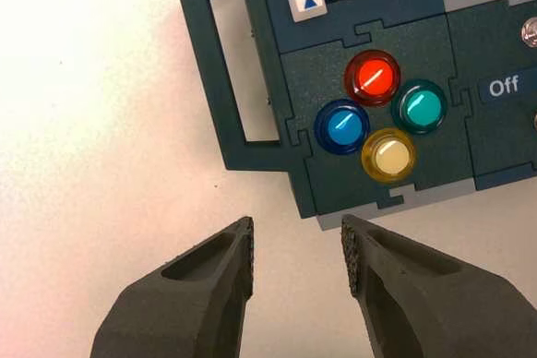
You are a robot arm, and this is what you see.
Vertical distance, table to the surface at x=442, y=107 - 3.5 in.
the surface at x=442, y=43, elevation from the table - 3.4 in.
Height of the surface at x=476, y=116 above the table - 3.4 in.
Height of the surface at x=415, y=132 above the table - 3.5 in.
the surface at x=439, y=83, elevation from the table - 3.4 in.
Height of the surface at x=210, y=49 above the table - 3.4 in.
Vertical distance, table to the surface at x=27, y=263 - 0.0 in.
